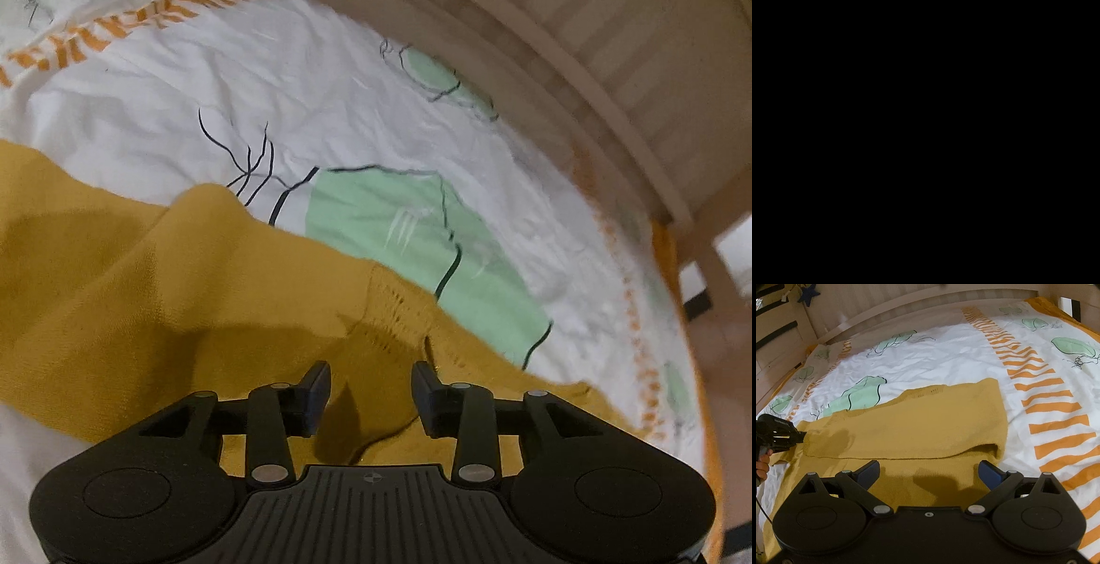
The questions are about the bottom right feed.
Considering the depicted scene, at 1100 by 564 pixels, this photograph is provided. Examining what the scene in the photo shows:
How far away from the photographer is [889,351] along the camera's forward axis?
56.8 cm

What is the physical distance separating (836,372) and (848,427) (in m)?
0.553

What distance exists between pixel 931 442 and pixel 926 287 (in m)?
1.067

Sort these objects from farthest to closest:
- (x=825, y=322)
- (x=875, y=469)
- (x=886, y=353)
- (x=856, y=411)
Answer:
(x=825, y=322) > (x=886, y=353) > (x=856, y=411) > (x=875, y=469)

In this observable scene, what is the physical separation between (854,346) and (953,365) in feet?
2.936

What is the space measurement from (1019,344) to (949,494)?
401 mm

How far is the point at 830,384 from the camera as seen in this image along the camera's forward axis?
56.0 centimetres

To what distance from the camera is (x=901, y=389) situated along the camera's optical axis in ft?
1.007

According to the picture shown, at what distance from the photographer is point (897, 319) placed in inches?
35.23

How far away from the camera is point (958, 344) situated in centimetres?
40.5

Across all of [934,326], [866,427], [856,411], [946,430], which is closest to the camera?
[946,430]

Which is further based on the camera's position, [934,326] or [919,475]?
[934,326]

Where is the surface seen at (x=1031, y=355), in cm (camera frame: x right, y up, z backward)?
(21.7, 15.0, -26.9)

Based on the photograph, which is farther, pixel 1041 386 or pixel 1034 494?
pixel 1041 386

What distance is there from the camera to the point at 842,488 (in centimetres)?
6.9

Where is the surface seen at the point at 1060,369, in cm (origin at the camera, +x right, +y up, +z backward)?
(24.5, 10.7, -21.5)

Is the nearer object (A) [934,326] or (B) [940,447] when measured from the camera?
(B) [940,447]

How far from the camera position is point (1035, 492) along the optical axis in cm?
6.1

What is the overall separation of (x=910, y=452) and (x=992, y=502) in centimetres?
13.3

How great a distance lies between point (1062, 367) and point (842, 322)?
139.3 cm

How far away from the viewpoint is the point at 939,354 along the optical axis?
397 mm

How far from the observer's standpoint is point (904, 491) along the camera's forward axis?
15.4 cm

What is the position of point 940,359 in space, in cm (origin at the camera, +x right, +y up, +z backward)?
(2.4, 16.3, -37.0)
